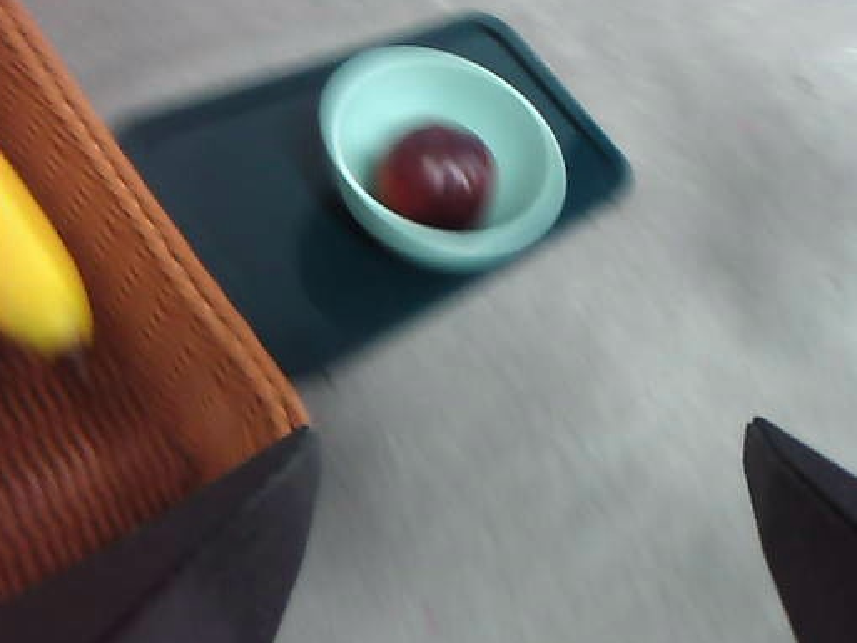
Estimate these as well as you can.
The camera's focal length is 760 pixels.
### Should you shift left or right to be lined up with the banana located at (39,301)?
Left.

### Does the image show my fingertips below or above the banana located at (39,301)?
Below.

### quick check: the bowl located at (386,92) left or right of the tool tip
Left.

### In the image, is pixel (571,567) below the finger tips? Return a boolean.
True.

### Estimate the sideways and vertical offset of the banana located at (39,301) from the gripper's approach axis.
18.5cm left and 4.2cm down.

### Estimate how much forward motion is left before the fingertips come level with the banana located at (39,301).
About 15.4cm.

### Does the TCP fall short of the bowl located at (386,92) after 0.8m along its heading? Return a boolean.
False

